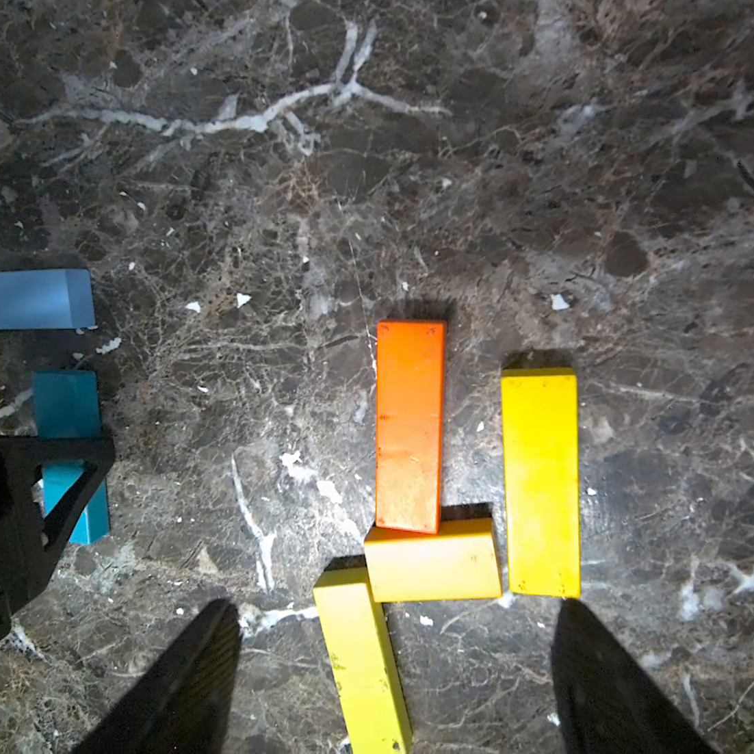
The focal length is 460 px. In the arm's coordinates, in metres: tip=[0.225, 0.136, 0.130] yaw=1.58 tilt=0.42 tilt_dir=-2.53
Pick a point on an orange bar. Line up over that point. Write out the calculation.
Orange bar: pixel (409, 423)
Going straight down, the gripper lands at: (459, 436)
Gap right in the picture ~ -0.020 m
Gap up in the picture ~ 0.008 m
Picture right, in the arm's axes = (cos(yaw), sin(yaw)) = (cos(1.58), sin(1.58)) = (-0.009, 1.000)
Picture up, in the arm's axes = (-sin(yaw), cos(yaw)) = (-1.000, -0.009)
Move = gap right * picture right + gap up * picture up = -0.020 * (-0.009, 1.000) + 0.008 * (-1.000, -0.009) = (-0.008, -0.020) m
New position = tip + move = (0.225, 0.136) + (-0.008, -0.020) = (0.217, 0.116) m
Length of the move = sqrt((-0.008)**2 + (-0.020)**2) = 0.022 m
Lined up before the move (within 0.02 m)? 0.022 >= 0.02, so no
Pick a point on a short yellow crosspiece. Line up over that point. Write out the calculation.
Short yellow crosspiece: pixel (430, 560)
Going straight down, the gripper lands at: (459, 436)
Gap right in the picture ~ -0.010 m
Gap up in the picture ~ -0.051 m
Picture right, in the arm's axes = (cos(yaw), sin(yaw)) = (cos(1.58), sin(1.58)) = (-0.009, 1.000)
Picture up, in the arm's axes = (-sin(yaw), cos(yaw)) = (-1.000, -0.009)
Move = gap right * picture right + gap up * picture up = -0.010 * (-0.009, 1.000) + (-0.051) * (-1.000, -0.009) = (0.051, -0.010) m
New position = tip + move = (0.225, 0.136) + (0.051, -0.010) = (0.276, 0.126) m
Length of the move = sqrt(0.051**2 + (-0.010)**2) = 0.052 m
Lined up before the move (within 0.02 m)? 0.052 >= 0.02, so no
